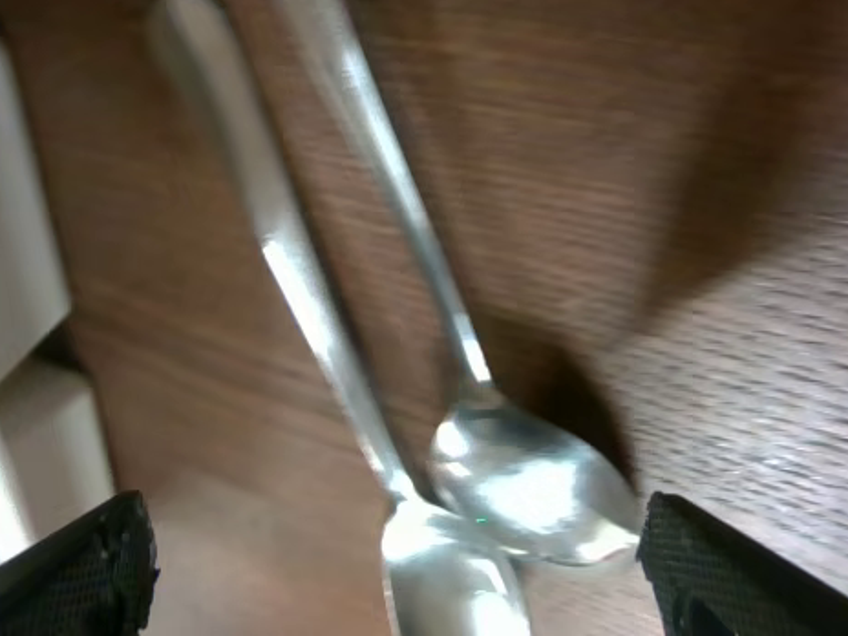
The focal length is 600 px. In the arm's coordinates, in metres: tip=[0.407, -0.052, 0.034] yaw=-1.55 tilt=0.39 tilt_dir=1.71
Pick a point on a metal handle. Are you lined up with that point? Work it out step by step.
Metal handle: at (200, 48)
Going straight down, the gripper lands at: (472, 377)
Error right in the picture: about -0.062 m
Error up in the picture: about 0.066 m
Picture right, in the arm's axes = (cos(yaw), sin(yaw)) = (cos(-1.55), sin(-1.55)) = (0.021, -1.000)
Picture up, in the arm's axes = (-sin(yaw), cos(yaw)) = (1.000, 0.021)
Move = error right * picture right + error up * picture up = -0.062 * (0.021, -1.000) + 0.066 * (1.000, 0.021) = (0.065, 0.063) m
Target = tip + move = (0.407, -0.052) + (0.065, 0.063) = (0.472, 0.011) m
Distance to move = sqrt(0.065^2 + 0.063^2) = 0.091 m
Lined up (within 0.02 m)? 0.091 >= 0.02, so no
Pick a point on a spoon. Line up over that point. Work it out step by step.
Spoon: at (450, 582)
Going straight down, the gripper lands at: (472, 377)
Error right in the picture: about -0.002 m
Error up in the picture: about -0.070 m
Picture right, in the arm's axes = (cos(yaw), sin(yaw)) = (cos(-1.55), sin(-1.55)) = (0.021, -1.000)
Picture up, in the arm's axes = (-sin(yaw), cos(yaw)) = (1.000, 0.021)
Move = error right * picture right + error up * picture up = -0.002 * (0.021, -1.000) + (-0.070) * (1.000, 0.021) = (-0.070, 0.001) m
Target = tip + move = (0.407, -0.052) + (-0.070, 0.001) = (0.337, -0.051) m
Distance to move = sqrt((-0.070)^2 + 0.001^2) = 0.070 m
Lined up already (within 0.02 m)? 0.070 >= 0.02, so no
